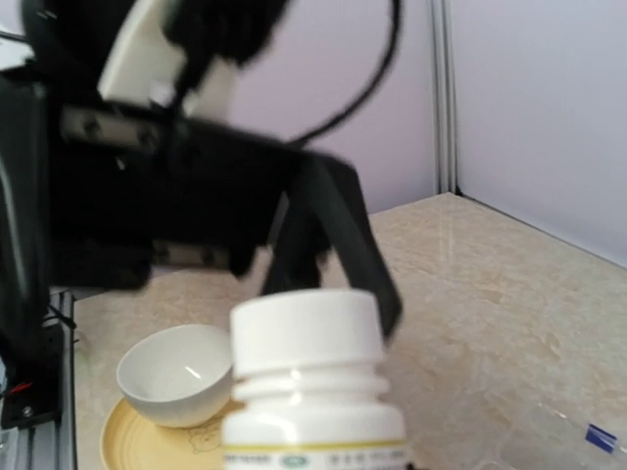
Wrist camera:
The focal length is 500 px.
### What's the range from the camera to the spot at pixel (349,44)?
832 mm

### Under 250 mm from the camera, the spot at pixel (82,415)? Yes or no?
No

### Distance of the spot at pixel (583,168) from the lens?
690 mm

